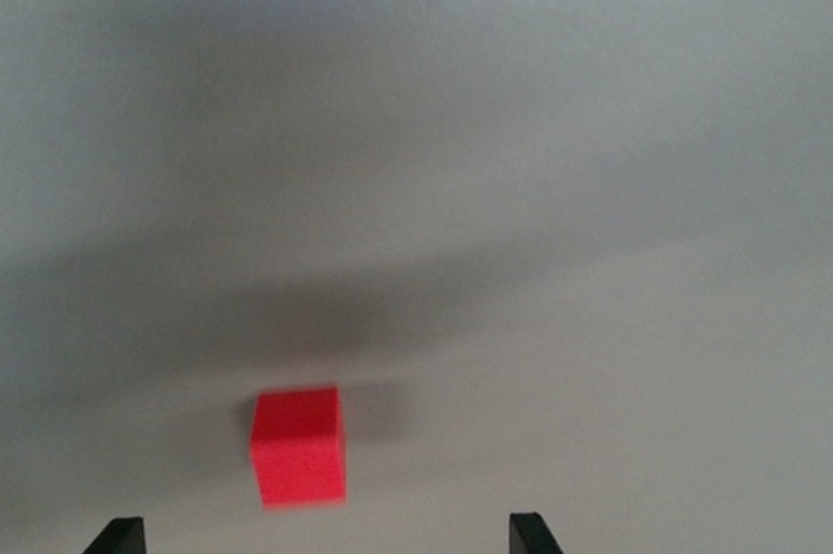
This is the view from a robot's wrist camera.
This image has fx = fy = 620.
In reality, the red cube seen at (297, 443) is 3.6 centimetres wide.
